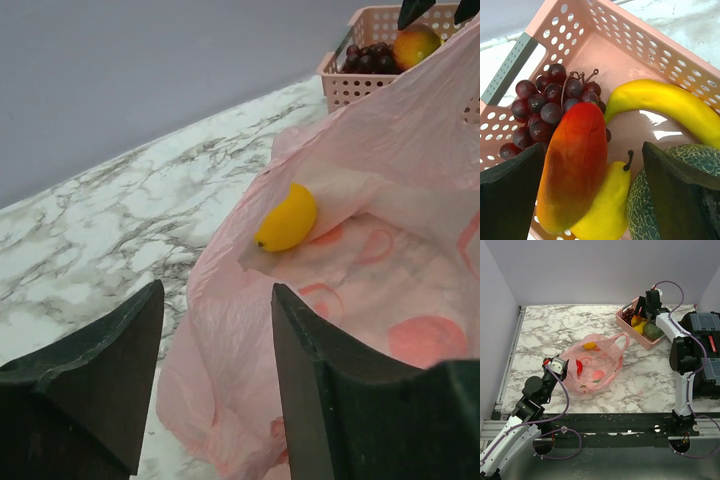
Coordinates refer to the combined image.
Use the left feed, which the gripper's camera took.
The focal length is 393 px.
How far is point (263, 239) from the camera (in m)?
0.419
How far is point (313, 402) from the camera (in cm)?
7.6
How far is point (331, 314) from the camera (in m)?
0.385
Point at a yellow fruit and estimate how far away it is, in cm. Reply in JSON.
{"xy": [288, 219], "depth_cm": 41.0}
